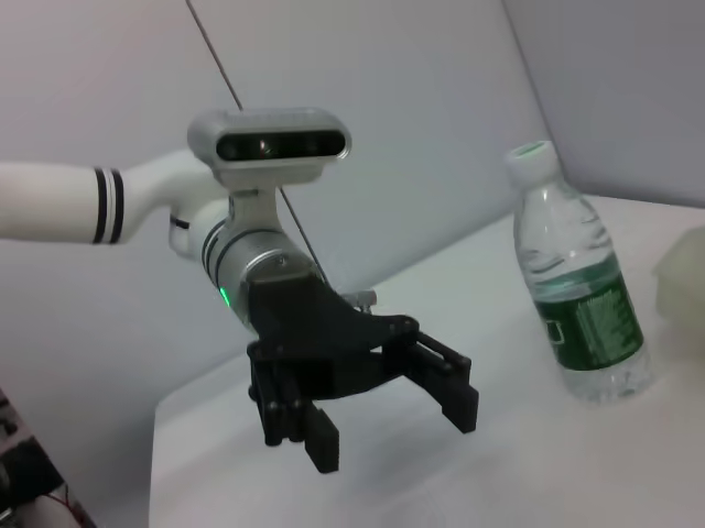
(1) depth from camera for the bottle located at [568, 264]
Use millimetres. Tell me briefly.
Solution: The bottle located at [568, 264] sits 411 millimetres from the camera.
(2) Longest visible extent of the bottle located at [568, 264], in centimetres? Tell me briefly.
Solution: The overall length of the bottle located at [568, 264] works out to 17.7 centimetres.
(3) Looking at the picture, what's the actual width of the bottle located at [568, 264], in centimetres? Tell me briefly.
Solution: The real width of the bottle located at [568, 264] is roughly 5.6 centimetres.
